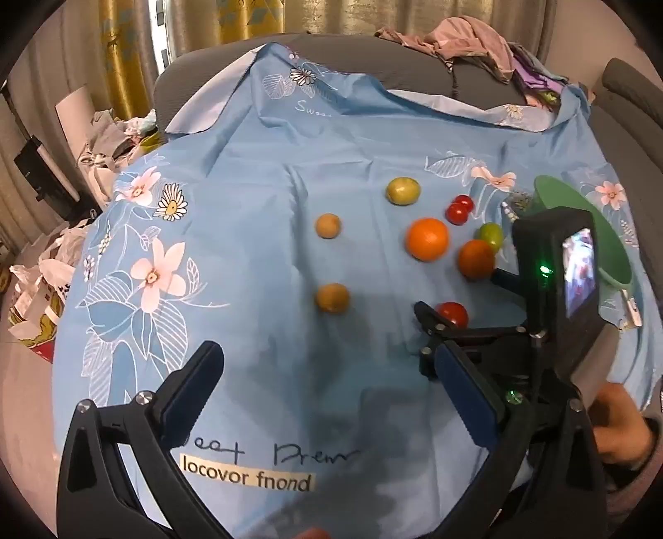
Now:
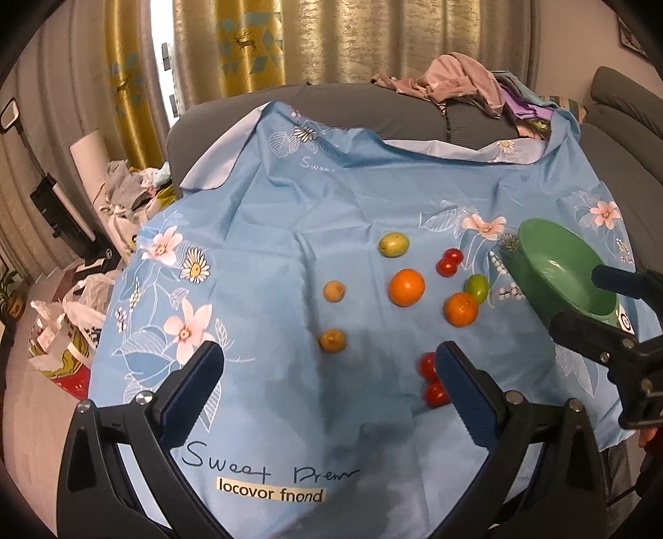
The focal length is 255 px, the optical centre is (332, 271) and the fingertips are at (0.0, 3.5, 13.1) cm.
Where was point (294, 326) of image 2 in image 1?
[278, 263]
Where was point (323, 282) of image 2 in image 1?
[315, 217]
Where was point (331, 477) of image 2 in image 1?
[321, 458]
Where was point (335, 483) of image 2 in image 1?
[326, 467]
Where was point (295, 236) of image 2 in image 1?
[286, 167]
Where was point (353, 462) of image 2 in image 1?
[350, 441]
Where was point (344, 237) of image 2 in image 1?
[342, 173]
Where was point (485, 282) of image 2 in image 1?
[499, 232]
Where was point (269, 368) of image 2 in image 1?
[245, 316]
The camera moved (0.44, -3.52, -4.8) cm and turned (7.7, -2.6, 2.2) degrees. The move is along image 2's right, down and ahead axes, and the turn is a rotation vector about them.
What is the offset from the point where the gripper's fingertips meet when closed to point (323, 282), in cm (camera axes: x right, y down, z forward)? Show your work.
In image 1: (315, 217)
Lens distortion: small
Without the rotation = (315, 217) rotated by (-7.7, 2.6, -2.2) degrees = (325, 253)
Parallax in y = 253 - 282 = -29 px
Pixels from centre = 253 - 271 = -18 px
Depth = (focal length * move down - pixels from centre * move ahead) / parallax = (255 * (-3.52) - (-18) * (-4.8)) / (-29) = (-897.6 - 86.4) / (-29) = -984 / (-29) = 33.9 cm
Right of the camera = (x - centre x) * depth / focal length = (323 - 332) * 33.9 / 255 = -1.2 cm
Down from the camera = (y - centre y) * depth / focal length = (282 - 271) * 33.9 / 255 = 1.5 cm
Offset = (right, down, depth) - fingertips = (-1.2, 1.5, 33.9) - (0.0, 3.5, 13.1) = (-1.2, -2.0, 20.8) cm
Between the fingers? no
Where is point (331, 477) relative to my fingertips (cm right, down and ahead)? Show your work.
In image 1: (321, 458)
Lens distortion: too large to triangulate
Depth ~ 16.6 cm
Right of the camera ~ -0.1 cm
Down from the camera ~ 17.7 cm
Offset = (right, down, depth) - fingertips = (-0.1, 17.7, 16.6) - (0.0, 3.5, 13.1) = (-0.1, 14.2, 3.5) cm
Between the fingers? no
